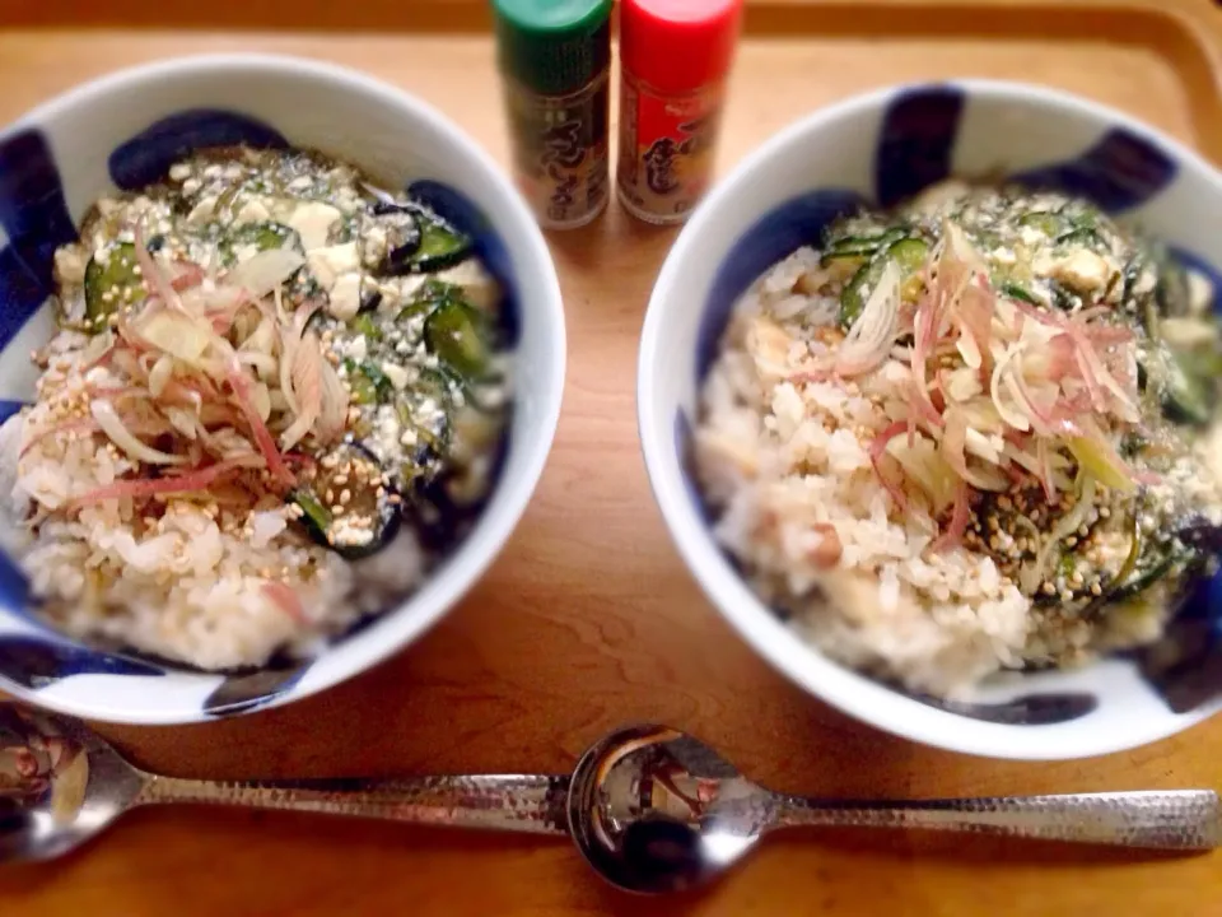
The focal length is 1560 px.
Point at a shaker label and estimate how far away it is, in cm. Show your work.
Pixel: (561, 152)
Edges: (556, 98), (568, 223)
Size in the image = √((568 − 556)² + (223 − 98)²) = 126 px
Real size ≈ 4.0 cm
Distance from the camera = focal length × real size / size in the image = 1560 × 4.0 / 126 = 49.5 cm
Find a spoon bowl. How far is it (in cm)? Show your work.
Pixel: (662, 810)
Edges: (570, 795), (764, 825)
Size in the image = √((764 − 570)² + (825 − 795)²) = 196 px
Real size ≈ 5.7 cm
Distance from the camera = focal length × real size / size in the image = 1560 × 5.7 / 196 = 45.4 cm
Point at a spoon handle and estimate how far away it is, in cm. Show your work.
Pixel: (391, 797)
Edges: (143, 790), (563, 805)
Size in the image = √((563 − 143)² + (805 − 790)²) = 420 px
Real size ≈ 12.1 cm
Distance from the camera = focal length × real size / size in the image = 1560 × 12.1 / 420 = 44.9 cm
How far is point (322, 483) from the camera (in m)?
0.430
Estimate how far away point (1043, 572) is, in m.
0.427
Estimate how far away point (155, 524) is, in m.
0.426
